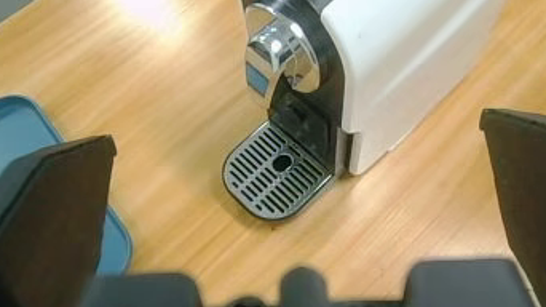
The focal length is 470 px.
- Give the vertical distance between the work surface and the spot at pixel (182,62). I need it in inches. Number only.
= 0.0
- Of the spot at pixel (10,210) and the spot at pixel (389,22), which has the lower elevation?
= spot at pixel (389,22)
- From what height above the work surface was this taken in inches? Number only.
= 16.0
